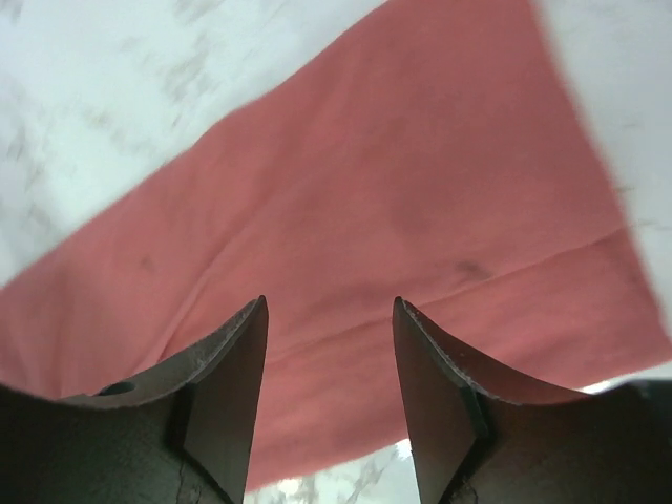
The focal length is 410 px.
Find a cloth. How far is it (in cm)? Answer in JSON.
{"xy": [421, 167], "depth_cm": 22.4}
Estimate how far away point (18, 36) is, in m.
0.306
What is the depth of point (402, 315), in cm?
12.8
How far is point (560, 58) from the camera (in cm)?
19.7
